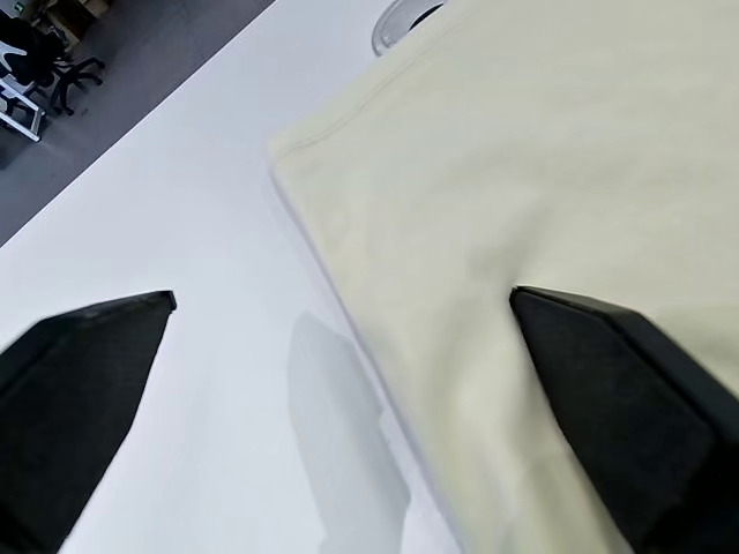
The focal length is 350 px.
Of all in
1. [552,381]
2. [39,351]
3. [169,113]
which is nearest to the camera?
[39,351]

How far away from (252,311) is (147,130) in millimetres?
231

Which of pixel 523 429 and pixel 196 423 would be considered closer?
pixel 523 429

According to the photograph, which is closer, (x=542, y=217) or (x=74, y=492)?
(x=74, y=492)

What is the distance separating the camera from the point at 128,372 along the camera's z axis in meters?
0.080

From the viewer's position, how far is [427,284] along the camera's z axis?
4.16 inches

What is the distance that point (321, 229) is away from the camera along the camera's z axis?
0.140 metres

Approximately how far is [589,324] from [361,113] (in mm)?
137

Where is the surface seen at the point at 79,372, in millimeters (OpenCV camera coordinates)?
(-53, 15, 64)

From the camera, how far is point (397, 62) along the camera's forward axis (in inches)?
6.54

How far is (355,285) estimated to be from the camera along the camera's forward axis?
0.392 ft

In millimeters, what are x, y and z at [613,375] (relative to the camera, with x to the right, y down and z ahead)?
(43, 15, 62)

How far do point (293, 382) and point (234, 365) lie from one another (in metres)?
0.029

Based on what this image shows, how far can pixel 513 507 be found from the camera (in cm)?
7.6

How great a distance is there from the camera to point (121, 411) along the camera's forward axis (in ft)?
0.251

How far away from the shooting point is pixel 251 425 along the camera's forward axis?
12.0cm

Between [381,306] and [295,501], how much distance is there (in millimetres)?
62
